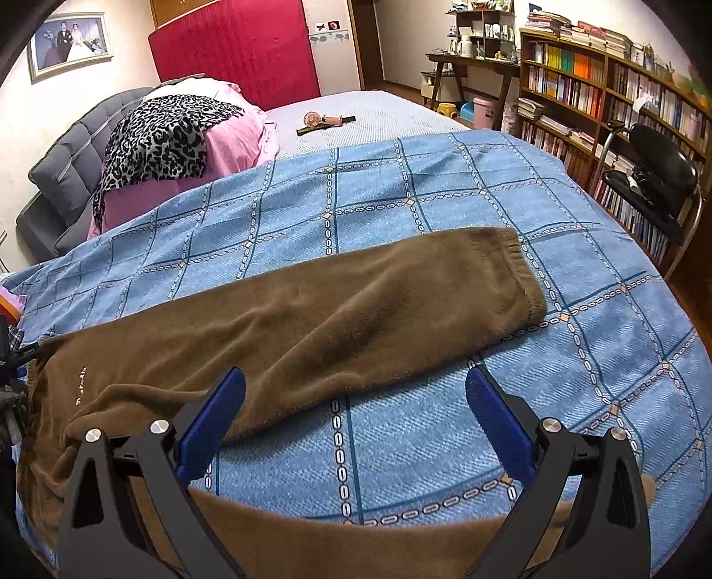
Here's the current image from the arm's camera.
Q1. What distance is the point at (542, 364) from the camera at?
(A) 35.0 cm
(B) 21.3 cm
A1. (B) 21.3 cm

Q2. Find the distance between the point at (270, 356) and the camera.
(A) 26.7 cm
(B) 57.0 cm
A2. (A) 26.7 cm

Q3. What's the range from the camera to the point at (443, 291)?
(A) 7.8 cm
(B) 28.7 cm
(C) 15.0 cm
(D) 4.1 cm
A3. (B) 28.7 cm

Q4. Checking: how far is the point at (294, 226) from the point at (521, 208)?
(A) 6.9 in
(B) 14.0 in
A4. (B) 14.0 in

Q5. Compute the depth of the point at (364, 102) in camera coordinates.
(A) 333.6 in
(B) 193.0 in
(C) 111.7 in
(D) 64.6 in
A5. (D) 64.6 in

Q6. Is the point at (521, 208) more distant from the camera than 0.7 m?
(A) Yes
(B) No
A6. (B) No

